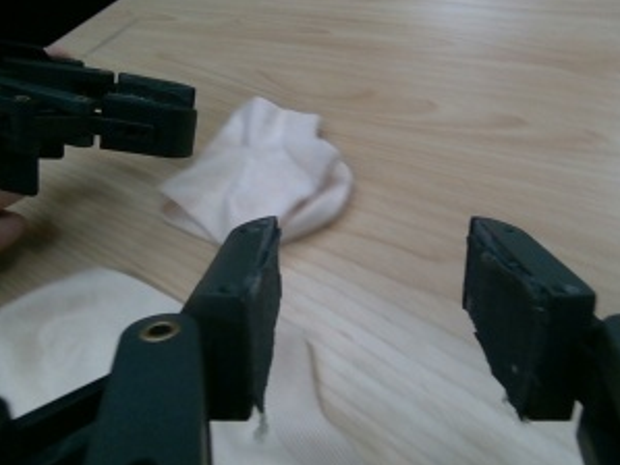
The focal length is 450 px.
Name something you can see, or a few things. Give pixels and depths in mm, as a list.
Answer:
- folded sock (262, 177): 239 mm
- flat sock (54, 333): 215 mm

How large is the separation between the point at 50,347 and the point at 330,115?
18.9 centimetres

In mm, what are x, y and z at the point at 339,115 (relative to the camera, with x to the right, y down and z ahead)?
(18, -70, 269)

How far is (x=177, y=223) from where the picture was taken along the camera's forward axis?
247 millimetres

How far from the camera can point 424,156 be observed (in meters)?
0.227

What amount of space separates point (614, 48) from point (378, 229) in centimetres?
17.5

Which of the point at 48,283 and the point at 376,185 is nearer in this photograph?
the point at 376,185

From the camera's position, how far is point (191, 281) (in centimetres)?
21.9

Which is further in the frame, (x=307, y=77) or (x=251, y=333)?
(x=307, y=77)

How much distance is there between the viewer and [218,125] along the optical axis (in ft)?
0.970

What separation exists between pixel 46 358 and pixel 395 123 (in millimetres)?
207

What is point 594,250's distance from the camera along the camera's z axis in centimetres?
17.0

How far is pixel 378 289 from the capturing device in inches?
7.34

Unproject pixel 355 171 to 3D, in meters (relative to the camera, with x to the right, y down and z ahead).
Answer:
(0.024, -0.032, 0.234)

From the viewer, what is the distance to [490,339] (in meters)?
0.088

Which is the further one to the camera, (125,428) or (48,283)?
(48,283)

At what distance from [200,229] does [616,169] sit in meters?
0.201

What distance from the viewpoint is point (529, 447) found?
136mm
